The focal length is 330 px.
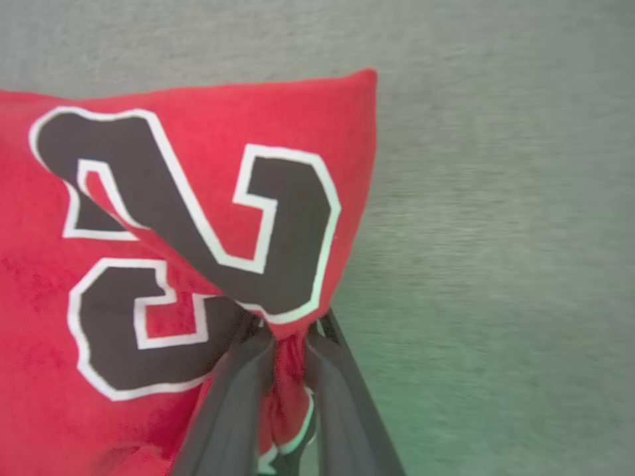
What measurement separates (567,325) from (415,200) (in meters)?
0.07

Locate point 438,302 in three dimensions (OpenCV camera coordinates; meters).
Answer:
(0.045, 0.024, 0.126)

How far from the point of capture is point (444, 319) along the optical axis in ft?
0.41

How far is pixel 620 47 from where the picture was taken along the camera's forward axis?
14.2cm

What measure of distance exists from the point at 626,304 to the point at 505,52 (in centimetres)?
10.8

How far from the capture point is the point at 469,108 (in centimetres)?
13.8

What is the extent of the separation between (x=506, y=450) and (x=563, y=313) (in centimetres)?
5.2

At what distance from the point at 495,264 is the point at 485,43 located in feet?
0.31

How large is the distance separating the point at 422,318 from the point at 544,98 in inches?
3.99

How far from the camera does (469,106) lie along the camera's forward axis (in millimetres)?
138

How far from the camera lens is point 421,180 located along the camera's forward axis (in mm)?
133

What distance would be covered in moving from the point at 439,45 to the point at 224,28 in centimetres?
9.6

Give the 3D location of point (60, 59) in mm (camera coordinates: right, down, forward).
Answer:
(-127, -89, 146)

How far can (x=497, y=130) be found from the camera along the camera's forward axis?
5.34 inches

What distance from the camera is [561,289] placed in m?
0.12

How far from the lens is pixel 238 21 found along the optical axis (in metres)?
0.15

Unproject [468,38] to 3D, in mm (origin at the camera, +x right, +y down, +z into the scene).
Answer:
(64, -85, 144)

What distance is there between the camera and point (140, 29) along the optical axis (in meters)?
0.15
